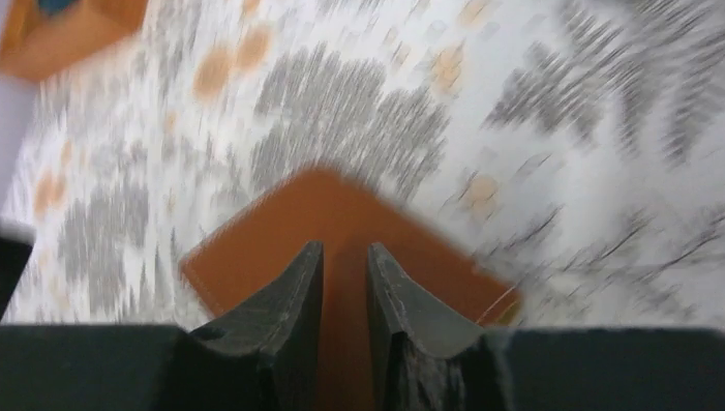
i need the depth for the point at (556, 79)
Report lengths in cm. The camera is 16.2 centimetres from the point at (556, 79).
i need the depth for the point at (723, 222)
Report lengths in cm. The camera is 12.7 centimetres from the point at (723, 222).
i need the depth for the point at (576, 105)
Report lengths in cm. The camera is 15.7 centimetres from the point at (576, 105).
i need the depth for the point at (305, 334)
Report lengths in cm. The camera is 9.8 centimetres from the point at (305, 334).
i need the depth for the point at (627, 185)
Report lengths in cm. The camera is 14.3 centimetres from the point at (627, 185).
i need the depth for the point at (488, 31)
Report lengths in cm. The camera is 18.2 centimetres from the point at (488, 31).
